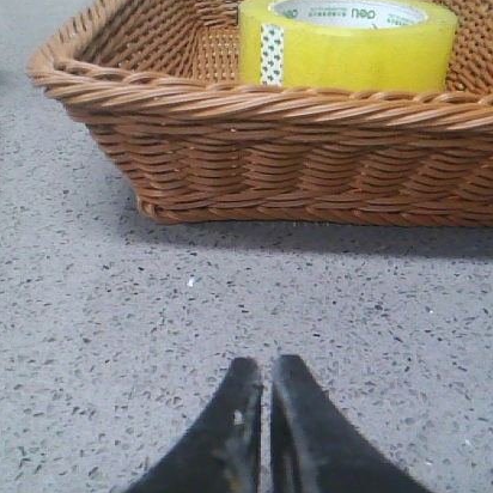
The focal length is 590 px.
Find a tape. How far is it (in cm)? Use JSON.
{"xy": [347, 42], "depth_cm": 26.1}
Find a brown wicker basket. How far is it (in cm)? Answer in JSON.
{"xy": [360, 153], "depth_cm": 21.3}
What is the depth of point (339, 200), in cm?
24.0
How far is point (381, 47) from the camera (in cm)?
26.5
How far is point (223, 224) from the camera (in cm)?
25.1
